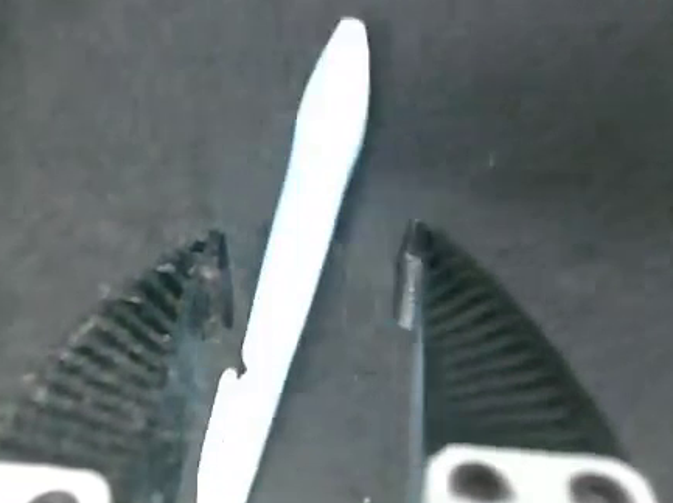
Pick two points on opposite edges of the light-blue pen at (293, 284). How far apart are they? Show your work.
Real size ≈ 1.2 cm
Opposite edges: (259, 274), (316, 291)
Size in the image = √((316 − 259)² + (291 − 274)²) = 59 px
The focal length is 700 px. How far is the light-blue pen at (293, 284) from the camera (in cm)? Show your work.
Depth = focal length × real size ÷ size in the image = 700 × 1.2 ÷ 59 = 14.2 cm
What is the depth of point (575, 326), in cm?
15.2
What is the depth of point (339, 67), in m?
0.12
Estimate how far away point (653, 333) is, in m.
0.15
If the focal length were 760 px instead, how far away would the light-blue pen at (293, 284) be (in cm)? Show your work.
Depth = focal length × real size ÷ size in the image = 760 × 1.2 ÷ 59 = 15.5 cm
